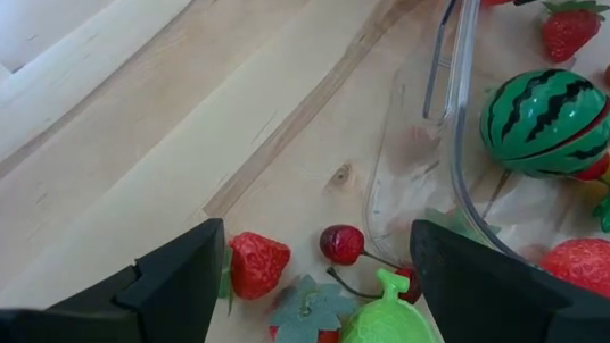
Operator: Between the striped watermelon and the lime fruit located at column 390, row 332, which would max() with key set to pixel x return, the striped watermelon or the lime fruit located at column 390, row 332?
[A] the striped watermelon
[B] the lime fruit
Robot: A
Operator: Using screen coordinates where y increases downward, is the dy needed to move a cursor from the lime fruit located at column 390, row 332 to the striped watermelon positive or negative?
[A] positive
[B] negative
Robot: B
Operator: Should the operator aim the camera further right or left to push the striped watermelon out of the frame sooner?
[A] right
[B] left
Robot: B
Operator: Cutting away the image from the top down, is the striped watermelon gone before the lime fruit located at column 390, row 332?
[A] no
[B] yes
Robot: B
